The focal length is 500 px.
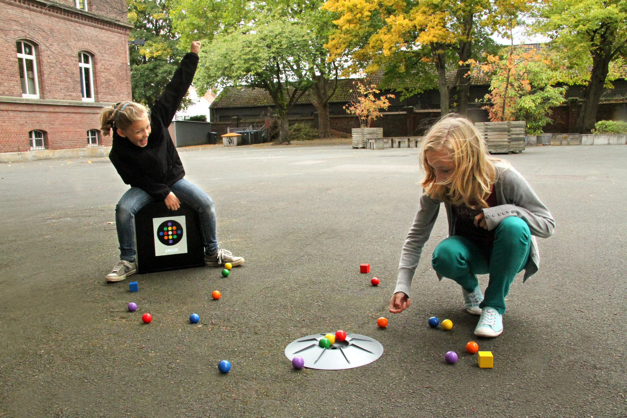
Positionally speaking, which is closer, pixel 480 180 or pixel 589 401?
pixel 589 401

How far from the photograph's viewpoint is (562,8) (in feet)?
86.2

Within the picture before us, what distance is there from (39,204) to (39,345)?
240 inches

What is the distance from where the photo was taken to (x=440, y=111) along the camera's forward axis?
34.8 meters

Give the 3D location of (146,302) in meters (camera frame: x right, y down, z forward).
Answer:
(-1.24, 0.69, 3.66)

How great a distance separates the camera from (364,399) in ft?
7.43

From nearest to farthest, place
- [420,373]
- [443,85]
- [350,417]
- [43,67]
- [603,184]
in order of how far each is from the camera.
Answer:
[350,417]
[420,373]
[603,184]
[43,67]
[443,85]

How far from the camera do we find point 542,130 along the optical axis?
30734 millimetres

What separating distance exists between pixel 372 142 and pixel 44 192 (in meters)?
17.4

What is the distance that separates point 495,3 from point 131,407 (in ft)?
88.0

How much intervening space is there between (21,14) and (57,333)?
22.0 m

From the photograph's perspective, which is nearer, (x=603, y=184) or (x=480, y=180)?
(x=480, y=180)

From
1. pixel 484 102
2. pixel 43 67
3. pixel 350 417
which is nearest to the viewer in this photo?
pixel 350 417

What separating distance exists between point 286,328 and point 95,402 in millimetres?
1181

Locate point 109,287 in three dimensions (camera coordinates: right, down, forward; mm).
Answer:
(-1661, 642, 4035)

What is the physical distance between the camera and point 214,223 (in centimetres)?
454

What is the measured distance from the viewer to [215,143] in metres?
41.4

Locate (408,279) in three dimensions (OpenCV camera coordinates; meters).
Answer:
(0.56, 0.42, 2.93)

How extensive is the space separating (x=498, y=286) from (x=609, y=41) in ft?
95.3

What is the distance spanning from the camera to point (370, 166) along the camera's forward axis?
14.3m

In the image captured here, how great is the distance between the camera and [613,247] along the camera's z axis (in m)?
4.87

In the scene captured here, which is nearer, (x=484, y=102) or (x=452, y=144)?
(x=452, y=144)

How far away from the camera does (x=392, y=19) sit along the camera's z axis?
82.2 feet
